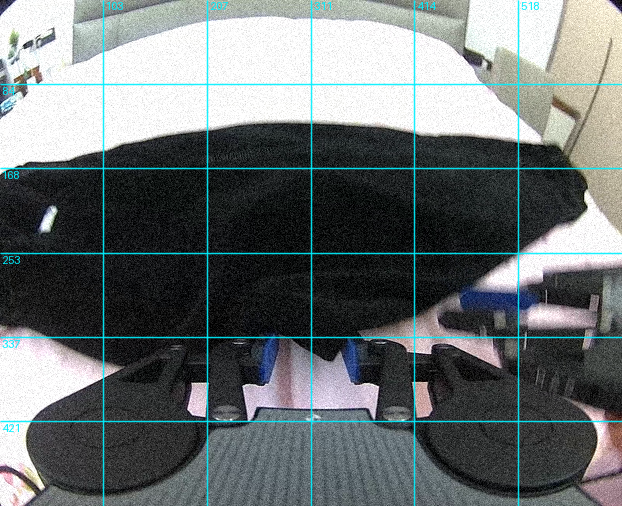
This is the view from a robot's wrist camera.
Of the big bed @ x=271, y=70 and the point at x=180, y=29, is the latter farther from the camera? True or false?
true
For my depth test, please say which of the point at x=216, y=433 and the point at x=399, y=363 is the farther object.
It's the point at x=399, y=363.
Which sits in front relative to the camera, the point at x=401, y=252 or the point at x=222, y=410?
the point at x=222, y=410
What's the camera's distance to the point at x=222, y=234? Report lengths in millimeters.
Approximately 158mm.
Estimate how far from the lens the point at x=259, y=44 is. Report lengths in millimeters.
Depth: 613mm.
